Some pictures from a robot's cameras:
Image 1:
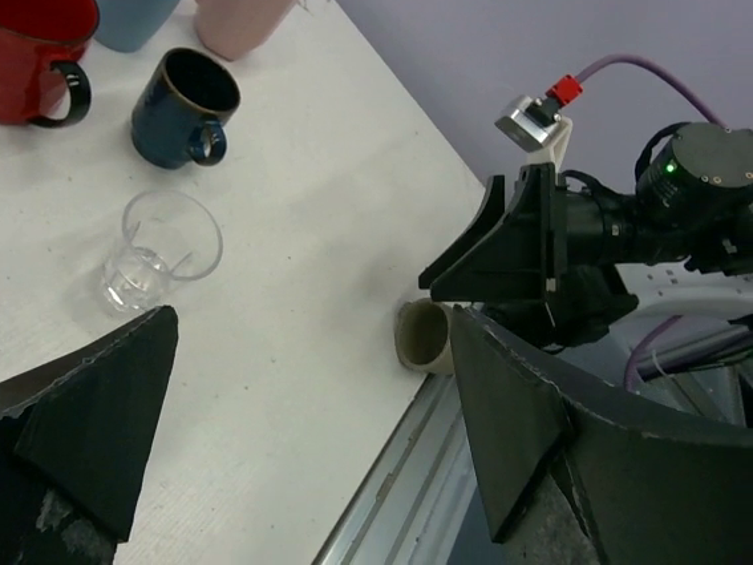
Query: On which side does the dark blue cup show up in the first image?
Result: left
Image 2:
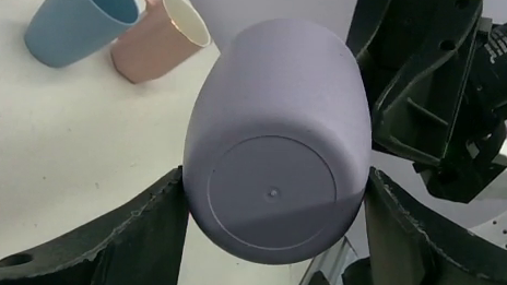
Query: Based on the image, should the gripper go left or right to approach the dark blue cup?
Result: left
